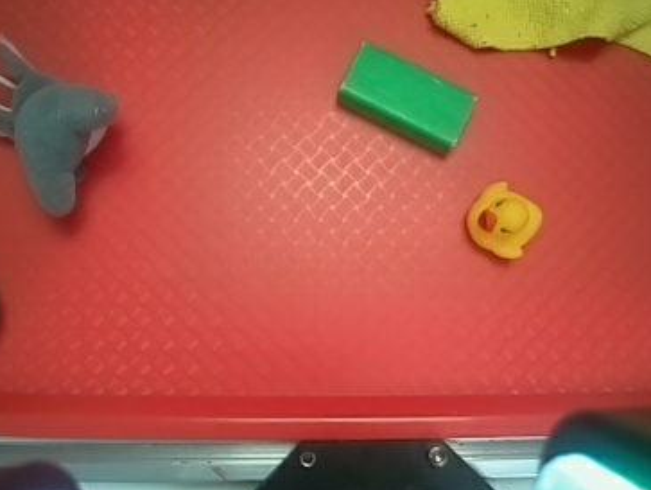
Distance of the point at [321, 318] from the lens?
28.0 centimetres
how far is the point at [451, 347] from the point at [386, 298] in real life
3.9 centimetres
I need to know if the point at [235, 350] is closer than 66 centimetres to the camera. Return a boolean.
true
